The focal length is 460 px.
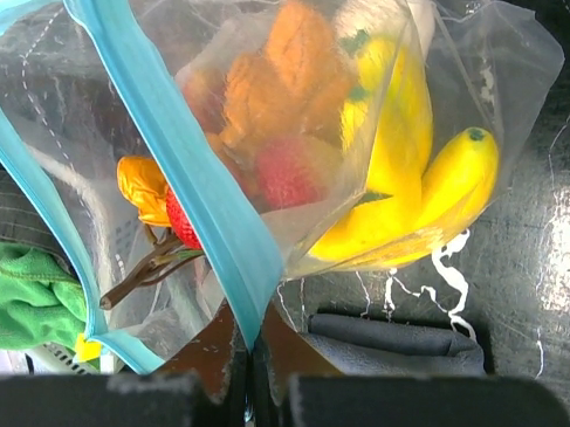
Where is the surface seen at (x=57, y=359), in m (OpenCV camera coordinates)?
(-0.256, 0.165, 0.492)

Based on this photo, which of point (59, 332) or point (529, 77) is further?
point (59, 332)

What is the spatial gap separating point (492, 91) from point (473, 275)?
4.73 inches

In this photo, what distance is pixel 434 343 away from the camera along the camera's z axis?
12.91 inches

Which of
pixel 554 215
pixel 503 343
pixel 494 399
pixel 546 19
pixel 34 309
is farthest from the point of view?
pixel 34 309

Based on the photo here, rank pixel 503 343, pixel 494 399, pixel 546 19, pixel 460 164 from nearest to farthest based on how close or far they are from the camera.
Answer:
1. pixel 494 399
2. pixel 460 164
3. pixel 546 19
4. pixel 503 343

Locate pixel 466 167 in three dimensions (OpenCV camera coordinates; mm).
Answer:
(84, -21, 220)

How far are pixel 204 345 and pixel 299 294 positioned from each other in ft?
1.027

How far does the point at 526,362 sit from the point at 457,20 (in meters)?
0.224

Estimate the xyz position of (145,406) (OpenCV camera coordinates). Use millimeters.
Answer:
(-10, 14, 32)

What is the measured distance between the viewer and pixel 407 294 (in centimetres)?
34.4

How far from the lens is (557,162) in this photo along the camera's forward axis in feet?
0.885

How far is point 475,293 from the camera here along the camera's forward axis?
0.317 meters

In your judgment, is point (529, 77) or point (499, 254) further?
point (499, 254)

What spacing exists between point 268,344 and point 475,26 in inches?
9.57

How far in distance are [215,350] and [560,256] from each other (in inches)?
10.39

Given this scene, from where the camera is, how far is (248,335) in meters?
0.098

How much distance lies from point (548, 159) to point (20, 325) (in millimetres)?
454

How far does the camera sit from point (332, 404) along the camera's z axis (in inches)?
1.29

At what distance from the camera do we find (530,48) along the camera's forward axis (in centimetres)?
25.9

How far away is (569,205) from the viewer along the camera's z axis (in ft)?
0.895

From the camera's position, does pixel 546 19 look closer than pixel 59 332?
Yes

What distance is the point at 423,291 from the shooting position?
1.106ft
